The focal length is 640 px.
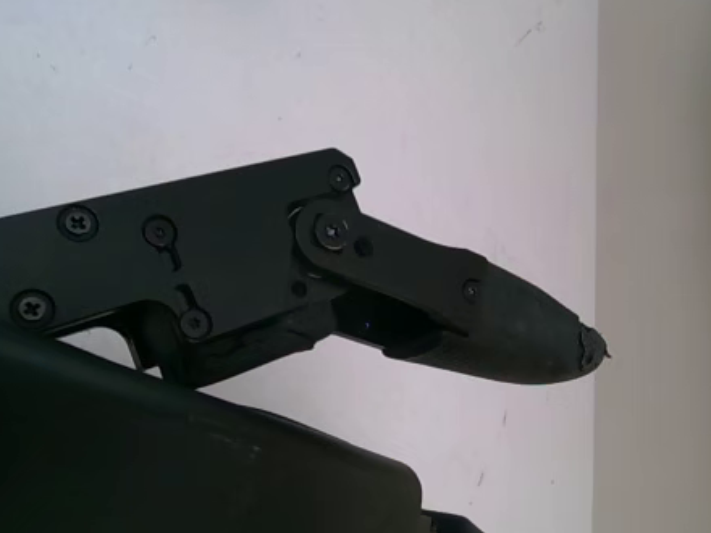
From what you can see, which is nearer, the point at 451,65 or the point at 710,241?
the point at 451,65

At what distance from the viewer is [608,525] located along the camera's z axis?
0.501m

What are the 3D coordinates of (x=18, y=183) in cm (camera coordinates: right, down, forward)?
(-8.7, -2.1, 16.8)

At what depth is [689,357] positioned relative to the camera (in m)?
0.526

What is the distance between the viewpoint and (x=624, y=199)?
24.51 inches

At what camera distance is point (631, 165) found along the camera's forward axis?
0.635 m

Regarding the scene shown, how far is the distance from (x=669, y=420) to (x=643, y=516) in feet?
0.267

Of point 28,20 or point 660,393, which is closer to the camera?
point 28,20

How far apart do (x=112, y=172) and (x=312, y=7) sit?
0.468ft

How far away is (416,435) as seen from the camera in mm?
307

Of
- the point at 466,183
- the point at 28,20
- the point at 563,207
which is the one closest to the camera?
the point at 28,20

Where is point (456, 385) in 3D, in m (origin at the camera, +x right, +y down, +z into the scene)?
(0.056, 0.066, 0.349)

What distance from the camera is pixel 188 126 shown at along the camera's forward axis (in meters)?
0.219

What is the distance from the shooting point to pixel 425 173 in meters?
0.350

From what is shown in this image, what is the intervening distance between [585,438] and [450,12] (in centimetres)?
35.0

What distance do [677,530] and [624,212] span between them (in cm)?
29.6

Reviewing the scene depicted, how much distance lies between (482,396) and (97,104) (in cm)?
26.8

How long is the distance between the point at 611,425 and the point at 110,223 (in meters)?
0.543

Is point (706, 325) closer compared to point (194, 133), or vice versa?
point (194, 133)

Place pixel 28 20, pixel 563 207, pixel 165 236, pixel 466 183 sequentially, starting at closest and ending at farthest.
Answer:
pixel 165 236, pixel 28 20, pixel 466 183, pixel 563 207

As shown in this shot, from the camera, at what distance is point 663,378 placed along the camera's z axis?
0.530m

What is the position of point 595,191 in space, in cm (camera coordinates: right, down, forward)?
(23.9, -7.4, 62.8)

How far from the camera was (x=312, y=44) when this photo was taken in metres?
0.286
